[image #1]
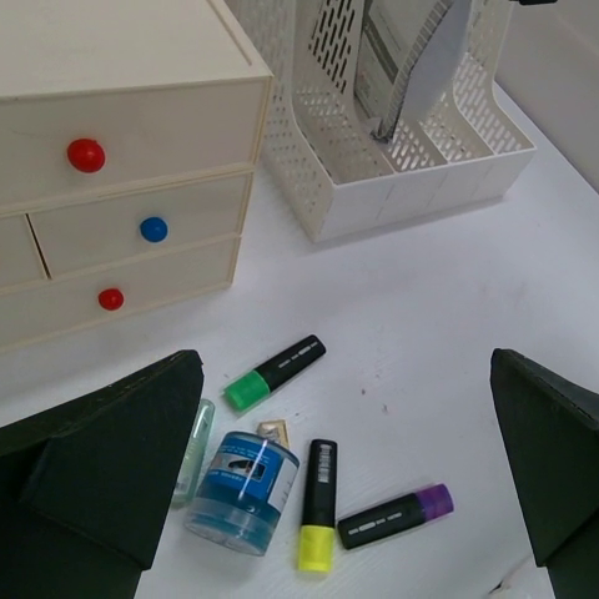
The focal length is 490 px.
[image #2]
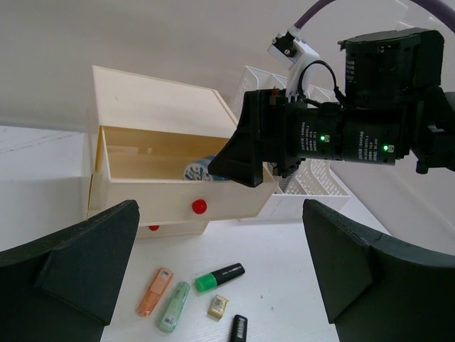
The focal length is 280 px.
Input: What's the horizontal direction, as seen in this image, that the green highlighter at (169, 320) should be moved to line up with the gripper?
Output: right
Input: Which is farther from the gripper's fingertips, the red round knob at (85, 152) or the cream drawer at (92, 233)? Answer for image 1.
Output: the cream drawer
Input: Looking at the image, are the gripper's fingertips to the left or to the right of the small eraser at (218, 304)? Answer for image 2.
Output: right
